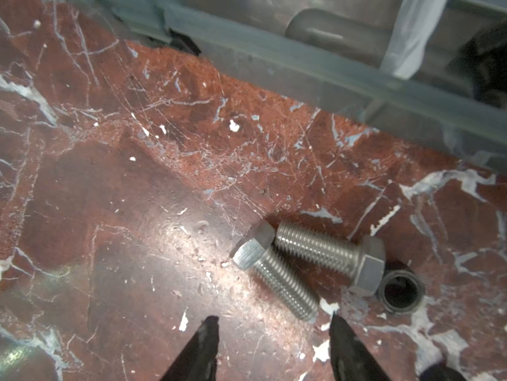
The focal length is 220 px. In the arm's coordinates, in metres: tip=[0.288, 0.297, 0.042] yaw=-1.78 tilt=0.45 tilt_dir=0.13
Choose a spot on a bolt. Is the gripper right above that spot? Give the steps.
Bolt: at (254, 253)
Spot straight below the gripper: (278, 291)
Offset right in the picture ≈ -0.009 m
Offset up in the picture ≈ 0.027 m
Picture right, in the arm's axes = (cos(yaw), sin(yaw)) = (cos(-1.78), sin(-1.78)) = (-0.208, -0.978)
Picture up, in the arm's axes = (-sin(yaw), cos(yaw)) = (0.978, -0.208)
Move = offset right × picture right + offset up × picture up = -0.009 × (-0.208, -0.978) + 0.027 × (0.978, -0.208) = (0.028, 0.003) m
Target = tip + move = (0.288, 0.297) + (0.028, 0.003) = (0.316, 0.300) m
Length of the move = √(0.028² + 0.003²) = 0.028 m
Lined up (within 0.02 m)? 0.028 ≥ 0.02, so no
